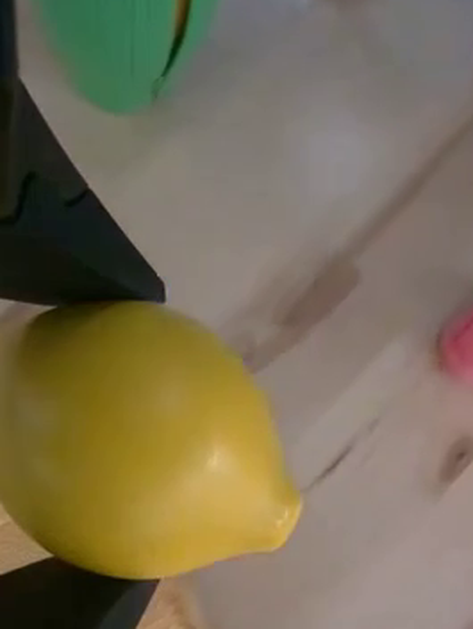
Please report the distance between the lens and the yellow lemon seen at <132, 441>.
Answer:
About 8.0 centimetres from the camera.
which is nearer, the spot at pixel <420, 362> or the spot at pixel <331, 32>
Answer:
Pretty sure it's the spot at pixel <420, 362>.
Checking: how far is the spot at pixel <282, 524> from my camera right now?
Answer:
8.8 centimetres.
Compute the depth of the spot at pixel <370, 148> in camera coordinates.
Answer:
The spot at pixel <370, 148> sits about 20.2 centimetres away.
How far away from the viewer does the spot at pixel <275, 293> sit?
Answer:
Its depth is about 18.2 centimetres.
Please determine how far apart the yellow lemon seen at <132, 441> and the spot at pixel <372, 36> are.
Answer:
My estimate is 18.8 centimetres.
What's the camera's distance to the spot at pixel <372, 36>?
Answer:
Roughly 21.5 centimetres from the viewpoint.
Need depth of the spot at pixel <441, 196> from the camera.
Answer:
The spot at pixel <441, 196> sits about 20.2 centimetres away.
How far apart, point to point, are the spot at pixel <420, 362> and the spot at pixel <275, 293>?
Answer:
My estimate is 5.1 centimetres.
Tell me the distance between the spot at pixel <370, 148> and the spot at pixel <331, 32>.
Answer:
Roughly 4.5 centimetres.
